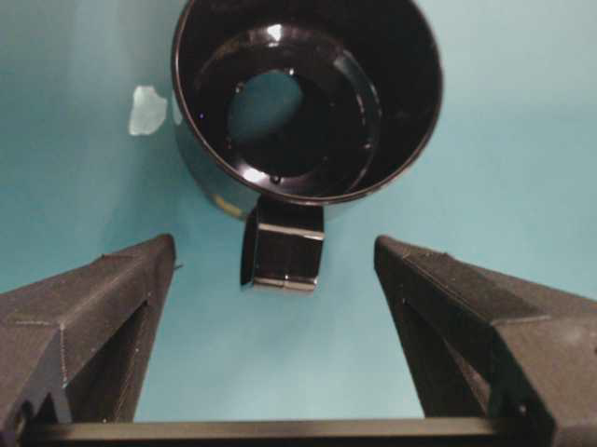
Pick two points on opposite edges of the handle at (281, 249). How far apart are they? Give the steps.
Real size ~ 2.2 cm
Opposite edges: (277, 286), (288, 203)
Size in the image = sqrt((288 - 277)**2 + (286 - 203)**2) = 84 px
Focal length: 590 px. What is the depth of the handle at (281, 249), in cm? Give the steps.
Depth = focal length * real size / size in the image = 590 * 2.2 / 84 = 15.5 cm
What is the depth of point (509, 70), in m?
0.237
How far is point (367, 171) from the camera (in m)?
0.199
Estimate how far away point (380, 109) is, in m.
0.203
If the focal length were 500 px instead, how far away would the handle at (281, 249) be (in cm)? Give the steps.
Depth = focal length * real size / size in the image = 500 * 2.2 / 84 = 13.1 cm
